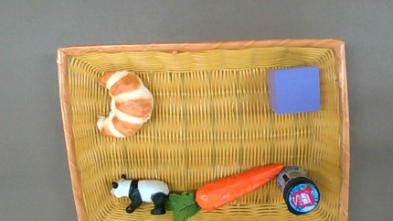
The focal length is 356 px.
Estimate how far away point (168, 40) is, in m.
0.542
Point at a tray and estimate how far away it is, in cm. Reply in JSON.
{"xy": [70, 140], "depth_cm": 49.8}
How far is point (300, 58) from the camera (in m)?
0.508
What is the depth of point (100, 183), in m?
0.551
